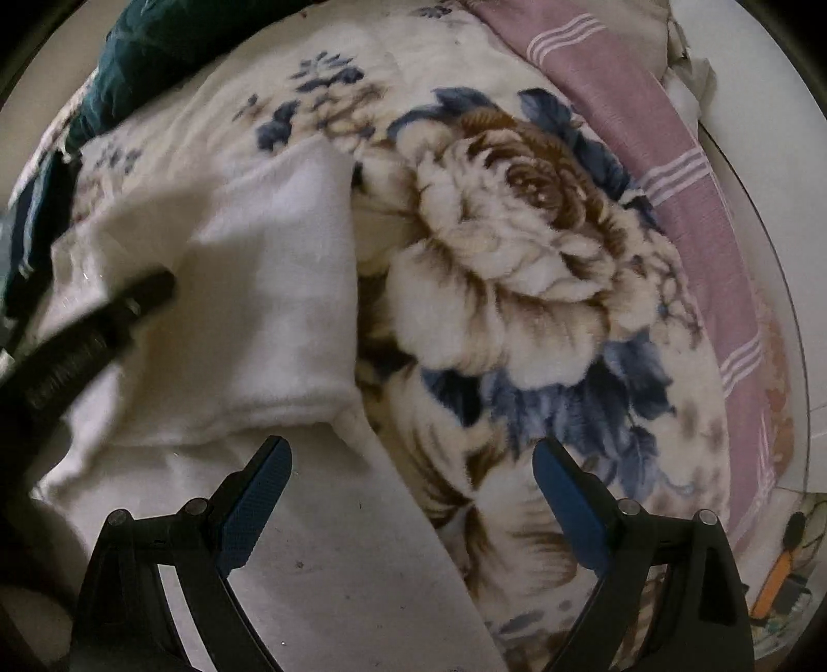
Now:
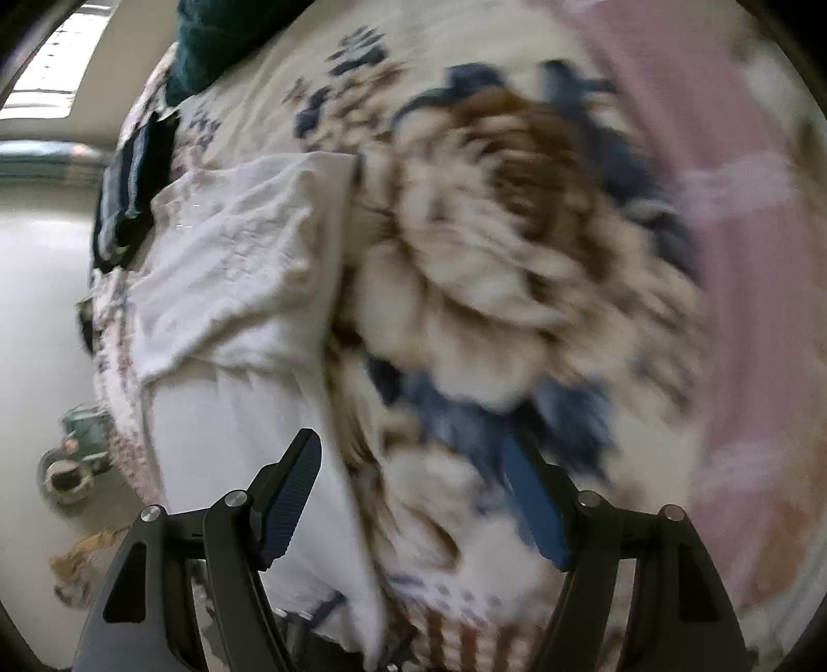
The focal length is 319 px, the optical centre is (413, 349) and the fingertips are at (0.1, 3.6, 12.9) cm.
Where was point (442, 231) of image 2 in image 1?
[476, 228]
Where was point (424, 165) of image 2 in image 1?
[438, 169]
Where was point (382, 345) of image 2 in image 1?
[440, 354]
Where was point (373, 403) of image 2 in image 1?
[446, 428]
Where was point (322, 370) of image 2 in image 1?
[364, 407]
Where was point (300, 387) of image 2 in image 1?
[342, 438]
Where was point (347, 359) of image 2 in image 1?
[394, 387]
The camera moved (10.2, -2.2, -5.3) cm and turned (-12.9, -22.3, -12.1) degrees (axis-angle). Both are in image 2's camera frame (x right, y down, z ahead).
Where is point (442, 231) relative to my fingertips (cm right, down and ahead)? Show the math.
Match in image 1: (476, 228)
Lens distortion: small
With the camera's turn undone = (476, 228) rotated by (12.9, 22.3, 12.1) degrees = (689, 137)
Parallax in x = 689 - 442 = 247 px
Pixels from centre = 689 - 413 = 276 px
Depth = (focal length * move right - pixels from centre * move ahead) / parallax = (319 * 10.2 - 276 * (-5.3)) / 247 = (3253.8 - (-1462.8)) / 247 = 4716.6 / 247 = 19.1 cm
Right of the camera ~ 1.8 cm
Down from the camera ~ -7.4 cm
Offset = (right, down, depth) - fingertips = (1.8, -7.4, 19.1) - (0.1, 3.6, 12.9) = (1.7, -11.0, 6.2) cm
Is that point where the fingertips would close? no
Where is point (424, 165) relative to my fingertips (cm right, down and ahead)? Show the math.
Match in image 1: (438, 169)
Lens distortion: significant, but it mostly cancels in the depth
With the camera's turn undone = (438, 169) rotated by (12.9, 22.3, 12.1) degrees = (657, 45)
Parallax in x = 657 - 424 = 233 px
Pixels from centre = 657 - 413 = 244 px
Depth = (focal length * move right - pixels from centre * move ahead) / parallax = (319 * 10.2 - 244 * (-5.3)) / 233 = (3253.8 - (-1293.2)) / 233 = 4547 / 233 = 19.5 cm
Right of the camera ~ 0.7 cm
Down from the camera ~ -12.8 cm
Offset = (right, down, depth) - fingertips = (0.7, -12.8, 19.5) - (0.1, 3.6, 12.9) = (0.6, -16.4, 6.6) cm
Is that point where the fingertips would close? no
